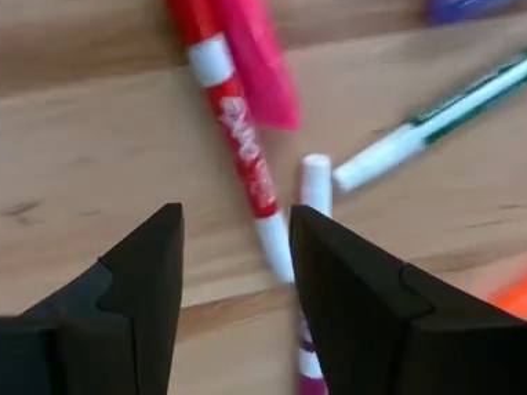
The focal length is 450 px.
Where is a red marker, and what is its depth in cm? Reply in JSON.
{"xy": [202, 28], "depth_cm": 12.4}
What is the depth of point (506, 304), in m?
0.178
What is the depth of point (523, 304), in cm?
17.7
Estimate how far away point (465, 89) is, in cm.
14.6
